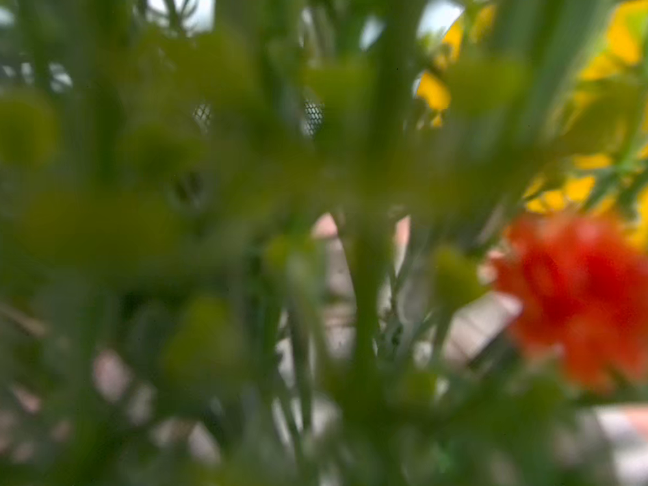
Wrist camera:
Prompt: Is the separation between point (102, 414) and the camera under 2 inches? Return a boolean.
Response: False

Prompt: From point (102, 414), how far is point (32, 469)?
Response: Around 0.6 inches

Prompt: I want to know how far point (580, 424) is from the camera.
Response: Around 3.3 inches

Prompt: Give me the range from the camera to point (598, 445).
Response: Around 3.5 inches

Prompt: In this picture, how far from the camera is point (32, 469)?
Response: Around 3.2 inches

